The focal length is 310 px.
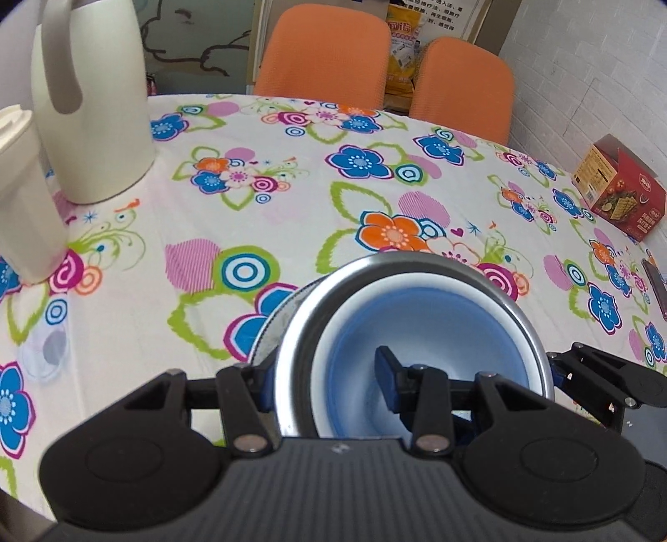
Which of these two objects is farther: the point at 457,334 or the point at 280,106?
the point at 280,106

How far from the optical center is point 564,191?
0.500 metres

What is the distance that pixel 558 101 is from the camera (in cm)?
76.4

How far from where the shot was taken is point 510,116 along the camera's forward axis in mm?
863

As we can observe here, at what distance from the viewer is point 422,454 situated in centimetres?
5.7

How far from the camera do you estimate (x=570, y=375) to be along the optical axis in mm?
137

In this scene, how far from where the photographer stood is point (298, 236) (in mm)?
274

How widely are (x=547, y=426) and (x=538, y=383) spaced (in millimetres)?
91

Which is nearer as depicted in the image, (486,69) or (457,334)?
(457,334)

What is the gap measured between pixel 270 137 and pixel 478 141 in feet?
1.281

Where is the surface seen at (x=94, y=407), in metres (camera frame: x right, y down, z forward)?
(-0.171, 0.089, 0.146)

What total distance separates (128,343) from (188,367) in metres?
0.052

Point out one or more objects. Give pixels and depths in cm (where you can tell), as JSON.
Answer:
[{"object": "white floral tablecloth", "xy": [291, 217], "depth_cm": 28.6}, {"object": "white jug", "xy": [89, 104]}, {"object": "white brick wall", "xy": [591, 84]}, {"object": "nested bowls", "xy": [417, 316], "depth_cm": 15.0}]

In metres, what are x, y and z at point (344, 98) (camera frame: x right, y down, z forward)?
(0.001, -0.515, 0.789)

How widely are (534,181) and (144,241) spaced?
59.9 centimetres

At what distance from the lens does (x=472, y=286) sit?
0.488 ft

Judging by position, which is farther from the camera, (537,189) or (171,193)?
(537,189)

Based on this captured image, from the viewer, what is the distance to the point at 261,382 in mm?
104
